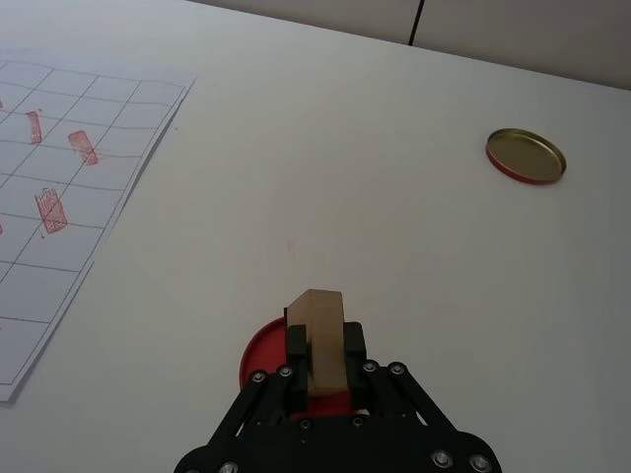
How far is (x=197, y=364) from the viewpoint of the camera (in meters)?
0.199

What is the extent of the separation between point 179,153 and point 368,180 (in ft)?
0.466

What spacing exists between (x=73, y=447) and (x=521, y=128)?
391mm

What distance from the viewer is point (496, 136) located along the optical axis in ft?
1.067

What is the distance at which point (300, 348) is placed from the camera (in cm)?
16.0

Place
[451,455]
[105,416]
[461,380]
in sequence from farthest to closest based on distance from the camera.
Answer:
[461,380] → [105,416] → [451,455]

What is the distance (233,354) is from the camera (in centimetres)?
20.4

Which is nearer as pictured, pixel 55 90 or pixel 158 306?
pixel 158 306

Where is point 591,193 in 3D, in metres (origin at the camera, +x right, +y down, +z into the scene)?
(0.219, -0.034, 0.305)

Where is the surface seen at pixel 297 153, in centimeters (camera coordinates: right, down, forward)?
(-1.4, -6.5, 30.1)

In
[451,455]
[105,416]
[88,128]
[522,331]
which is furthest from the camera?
[88,128]

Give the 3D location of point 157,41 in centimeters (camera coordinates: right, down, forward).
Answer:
(-15.3, -19.0, 37.5)

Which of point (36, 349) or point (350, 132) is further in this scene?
point (350, 132)

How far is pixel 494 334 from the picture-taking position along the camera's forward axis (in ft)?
0.734

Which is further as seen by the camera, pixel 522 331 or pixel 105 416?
pixel 522 331

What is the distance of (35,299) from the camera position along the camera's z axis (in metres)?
0.211

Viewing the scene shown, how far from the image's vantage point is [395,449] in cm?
10.5

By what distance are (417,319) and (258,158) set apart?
0.163 metres

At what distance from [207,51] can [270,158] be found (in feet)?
0.521

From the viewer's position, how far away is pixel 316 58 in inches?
15.10

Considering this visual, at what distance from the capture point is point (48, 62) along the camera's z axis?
1.106 ft

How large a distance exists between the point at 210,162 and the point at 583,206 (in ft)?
0.934

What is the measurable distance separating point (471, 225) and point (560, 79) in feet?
0.837
